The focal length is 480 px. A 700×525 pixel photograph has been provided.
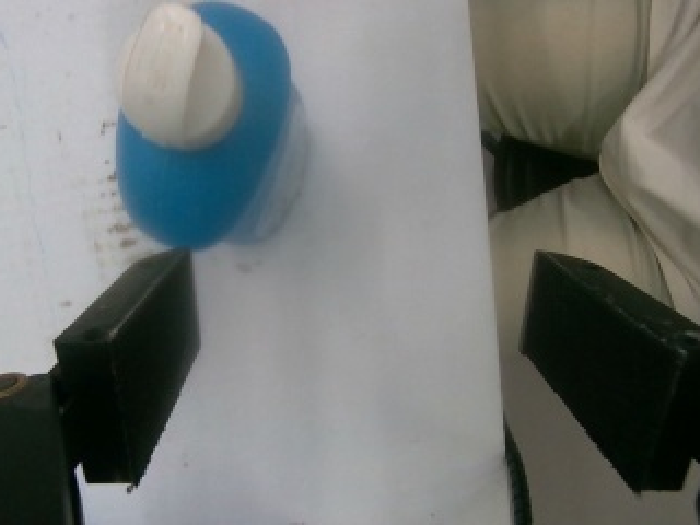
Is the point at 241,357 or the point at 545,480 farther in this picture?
the point at 545,480

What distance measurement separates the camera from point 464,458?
1.092 feet

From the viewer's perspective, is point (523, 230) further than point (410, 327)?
Yes

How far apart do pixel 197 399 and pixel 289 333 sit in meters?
0.08

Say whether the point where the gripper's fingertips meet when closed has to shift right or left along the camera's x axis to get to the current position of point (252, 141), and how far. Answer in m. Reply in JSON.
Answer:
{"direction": "left", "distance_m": 0.031}

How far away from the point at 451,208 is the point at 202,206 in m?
0.20

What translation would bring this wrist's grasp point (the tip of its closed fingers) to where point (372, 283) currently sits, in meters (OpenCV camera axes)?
(0.014, 0.006, 0.205)

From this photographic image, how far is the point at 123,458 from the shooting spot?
7.1 centimetres

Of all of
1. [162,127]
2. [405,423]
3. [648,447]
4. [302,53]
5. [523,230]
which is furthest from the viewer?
[523,230]

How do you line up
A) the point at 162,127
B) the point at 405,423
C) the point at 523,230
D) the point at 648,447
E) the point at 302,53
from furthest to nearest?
the point at 523,230, the point at 405,423, the point at 302,53, the point at 162,127, the point at 648,447

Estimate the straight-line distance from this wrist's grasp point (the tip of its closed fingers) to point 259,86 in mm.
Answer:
72

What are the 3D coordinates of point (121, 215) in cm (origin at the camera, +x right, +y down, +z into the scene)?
(-15.4, -3.2, 30.7)

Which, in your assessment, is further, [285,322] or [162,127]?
[285,322]

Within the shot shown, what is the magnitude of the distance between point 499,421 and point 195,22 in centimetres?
30.9

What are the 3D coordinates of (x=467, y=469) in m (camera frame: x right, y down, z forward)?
(0.080, 0.143, 0.334)

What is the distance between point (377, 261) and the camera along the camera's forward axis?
0.32m

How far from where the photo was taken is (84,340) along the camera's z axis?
0.07 metres

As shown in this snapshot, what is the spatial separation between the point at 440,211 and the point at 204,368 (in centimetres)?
19.1

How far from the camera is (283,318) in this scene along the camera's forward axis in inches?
12.51

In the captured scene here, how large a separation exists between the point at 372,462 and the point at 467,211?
0.600 feet

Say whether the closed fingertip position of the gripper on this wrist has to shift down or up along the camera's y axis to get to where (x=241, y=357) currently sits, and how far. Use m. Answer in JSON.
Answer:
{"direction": "down", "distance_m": 0.057}

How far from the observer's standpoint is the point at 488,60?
443 mm

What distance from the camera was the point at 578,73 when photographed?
43.9 centimetres

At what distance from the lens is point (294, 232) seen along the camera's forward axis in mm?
313

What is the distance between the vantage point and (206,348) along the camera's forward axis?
317 millimetres

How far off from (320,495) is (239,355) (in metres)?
0.11

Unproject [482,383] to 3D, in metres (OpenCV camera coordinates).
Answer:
(0.089, 0.082, 0.329)
